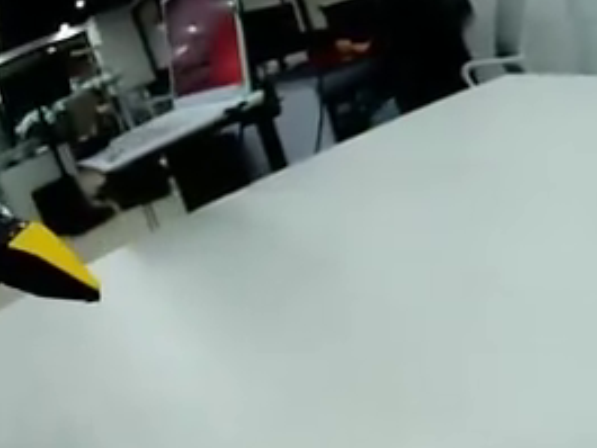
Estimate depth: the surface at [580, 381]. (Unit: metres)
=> around 0.213 m
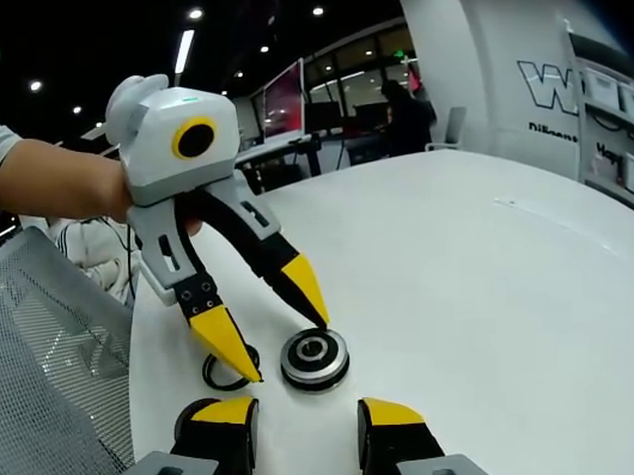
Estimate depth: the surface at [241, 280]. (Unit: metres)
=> around 0.265 m
